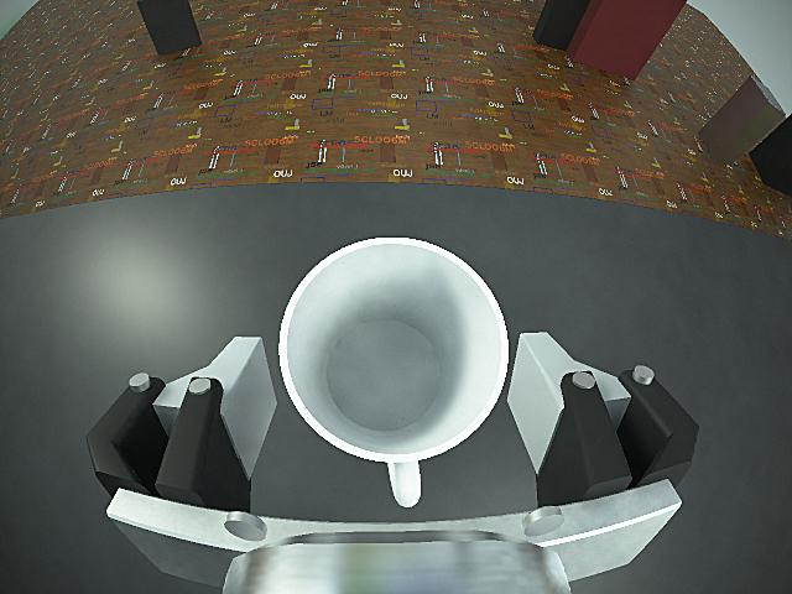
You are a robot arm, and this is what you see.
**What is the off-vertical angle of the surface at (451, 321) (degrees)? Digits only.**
3

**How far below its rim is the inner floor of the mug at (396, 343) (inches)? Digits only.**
3.9

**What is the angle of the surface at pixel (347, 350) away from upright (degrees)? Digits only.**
90

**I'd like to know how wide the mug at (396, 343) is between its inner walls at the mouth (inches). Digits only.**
3.2

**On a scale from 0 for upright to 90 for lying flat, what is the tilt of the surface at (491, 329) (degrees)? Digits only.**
2

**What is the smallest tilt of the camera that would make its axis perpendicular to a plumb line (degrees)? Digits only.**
71

